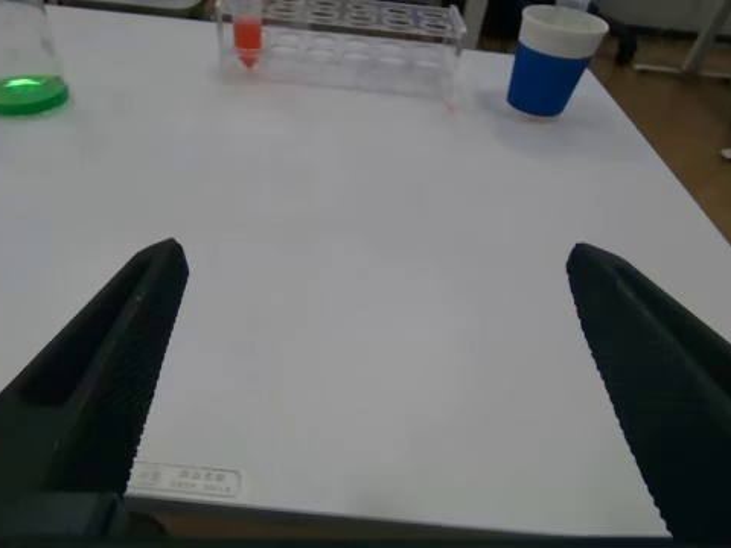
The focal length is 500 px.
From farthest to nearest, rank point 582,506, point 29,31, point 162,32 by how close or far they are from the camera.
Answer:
point 162,32 → point 29,31 → point 582,506

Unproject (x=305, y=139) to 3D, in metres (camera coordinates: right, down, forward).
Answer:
(-0.054, -0.120, 0.439)

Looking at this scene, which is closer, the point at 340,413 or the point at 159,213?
the point at 340,413

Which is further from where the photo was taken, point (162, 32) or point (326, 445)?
point (162, 32)

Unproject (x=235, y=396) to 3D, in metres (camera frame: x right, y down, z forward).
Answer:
(-0.066, 0.062, 0.247)

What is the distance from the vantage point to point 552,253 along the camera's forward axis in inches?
14.22

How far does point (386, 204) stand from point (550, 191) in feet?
0.478

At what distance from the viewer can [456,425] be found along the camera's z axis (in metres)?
0.252

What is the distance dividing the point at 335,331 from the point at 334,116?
26.5 centimetres

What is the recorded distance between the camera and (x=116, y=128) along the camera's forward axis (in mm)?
417

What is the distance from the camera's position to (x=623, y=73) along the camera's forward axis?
2725 millimetres

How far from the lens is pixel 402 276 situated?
326 mm

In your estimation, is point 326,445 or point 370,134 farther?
point 370,134

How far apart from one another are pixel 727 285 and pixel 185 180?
403 mm

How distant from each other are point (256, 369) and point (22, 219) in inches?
8.01

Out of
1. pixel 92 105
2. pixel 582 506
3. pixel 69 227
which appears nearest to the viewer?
pixel 582 506

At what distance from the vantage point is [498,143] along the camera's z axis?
46.9 cm

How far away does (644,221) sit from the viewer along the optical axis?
404 mm

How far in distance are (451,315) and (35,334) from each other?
0.236 m

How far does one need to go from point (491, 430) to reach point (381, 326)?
0.083 m

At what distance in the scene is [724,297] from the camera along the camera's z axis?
0.349m

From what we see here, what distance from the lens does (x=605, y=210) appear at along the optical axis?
1.339 ft

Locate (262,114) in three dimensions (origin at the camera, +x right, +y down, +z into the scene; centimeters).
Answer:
(-9.7, -15.0, 46.3)
